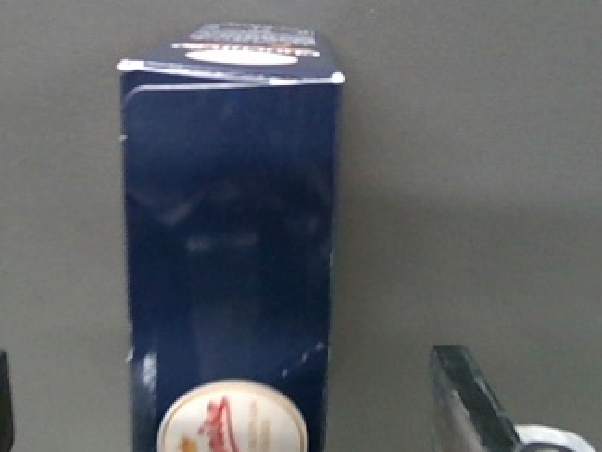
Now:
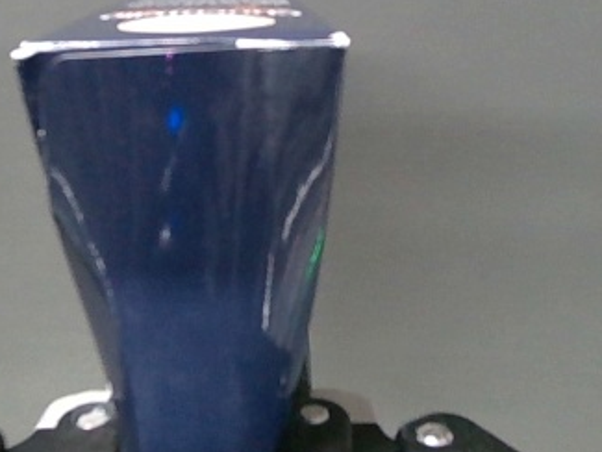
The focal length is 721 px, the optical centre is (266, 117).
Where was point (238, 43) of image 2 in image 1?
moved
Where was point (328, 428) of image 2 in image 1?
on the gripper
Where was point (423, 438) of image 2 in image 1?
on the gripper
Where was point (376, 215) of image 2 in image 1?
out of view
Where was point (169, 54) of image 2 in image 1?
moved
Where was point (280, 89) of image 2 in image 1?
moved
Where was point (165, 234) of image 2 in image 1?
moved
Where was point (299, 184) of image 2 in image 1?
moved
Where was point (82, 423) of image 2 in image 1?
on the gripper
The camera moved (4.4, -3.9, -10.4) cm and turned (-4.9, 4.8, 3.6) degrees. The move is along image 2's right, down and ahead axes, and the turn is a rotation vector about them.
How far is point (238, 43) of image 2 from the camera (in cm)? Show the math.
Match in image 1: it moved, so can't triangulate
Depth ≈ 8.7 cm
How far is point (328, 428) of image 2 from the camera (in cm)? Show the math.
Match in image 1: it moves with the camera, so can't triangulate
Depth ≈ 11.2 cm
